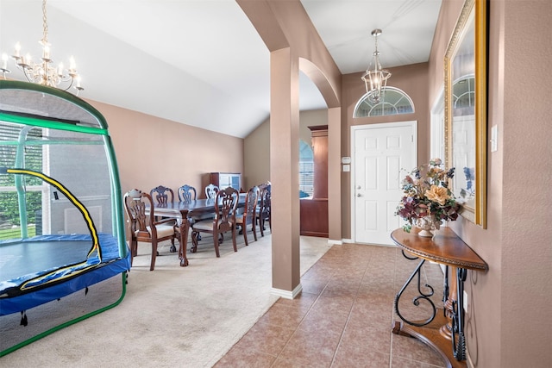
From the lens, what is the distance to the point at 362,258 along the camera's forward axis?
3.80 m

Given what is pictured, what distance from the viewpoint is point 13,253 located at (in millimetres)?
2354

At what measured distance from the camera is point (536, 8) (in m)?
1.05

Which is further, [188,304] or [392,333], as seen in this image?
[188,304]

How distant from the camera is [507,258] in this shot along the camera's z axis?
1108 millimetres

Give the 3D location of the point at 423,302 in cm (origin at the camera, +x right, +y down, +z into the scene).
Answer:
(136, 110, 249)

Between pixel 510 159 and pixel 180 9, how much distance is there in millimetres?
3430

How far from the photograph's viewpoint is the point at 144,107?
16.5ft

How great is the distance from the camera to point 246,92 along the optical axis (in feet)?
19.9

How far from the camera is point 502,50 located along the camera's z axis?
112cm

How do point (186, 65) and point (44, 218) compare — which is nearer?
point (44, 218)

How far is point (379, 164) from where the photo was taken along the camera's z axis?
176 inches

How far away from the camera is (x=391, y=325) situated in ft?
6.82

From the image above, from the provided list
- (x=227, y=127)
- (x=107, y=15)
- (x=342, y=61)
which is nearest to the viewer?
(x=107, y=15)

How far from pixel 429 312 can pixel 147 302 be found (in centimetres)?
252

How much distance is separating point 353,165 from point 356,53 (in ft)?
5.74

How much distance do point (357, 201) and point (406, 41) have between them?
97.0 inches

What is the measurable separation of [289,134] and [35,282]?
2.25 meters

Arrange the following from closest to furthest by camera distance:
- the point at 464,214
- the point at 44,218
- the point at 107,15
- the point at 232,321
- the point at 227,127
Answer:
the point at 464,214
the point at 232,321
the point at 44,218
the point at 107,15
the point at 227,127

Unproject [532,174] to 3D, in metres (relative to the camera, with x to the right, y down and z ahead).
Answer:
(1.02, -0.04, 1.07)

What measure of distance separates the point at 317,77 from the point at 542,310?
331 cm

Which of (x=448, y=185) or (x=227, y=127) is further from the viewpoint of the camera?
(x=227, y=127)

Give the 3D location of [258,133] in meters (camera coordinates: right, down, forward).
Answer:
(-0.54, -1.55, 8.16)
